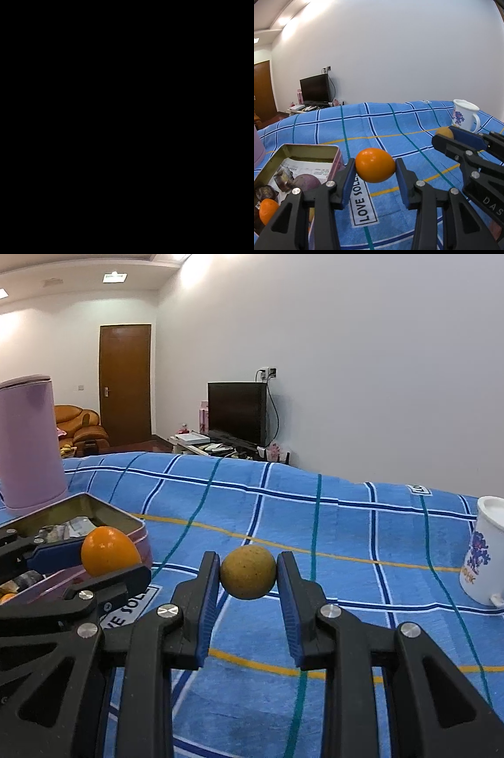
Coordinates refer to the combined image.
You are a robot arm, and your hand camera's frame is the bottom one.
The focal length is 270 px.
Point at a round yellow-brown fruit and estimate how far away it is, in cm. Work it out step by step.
Position in the image: (248, 577)
Endpoints: (248, 544), (248, 600)
Size in the image = 600 - 544 = 56 px
Real size ≈ 2.5 cm
Depth = focal length * real size / size in the image = 270 * 2.5 / 56 = 12.1 cm
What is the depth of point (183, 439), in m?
2.296
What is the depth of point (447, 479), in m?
0.948
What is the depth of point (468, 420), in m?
0.809
